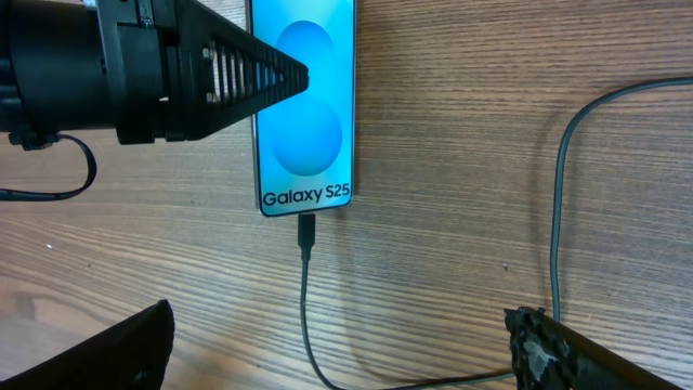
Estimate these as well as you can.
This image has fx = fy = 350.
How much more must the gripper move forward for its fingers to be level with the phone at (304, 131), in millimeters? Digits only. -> 149
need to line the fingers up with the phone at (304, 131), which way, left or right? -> left
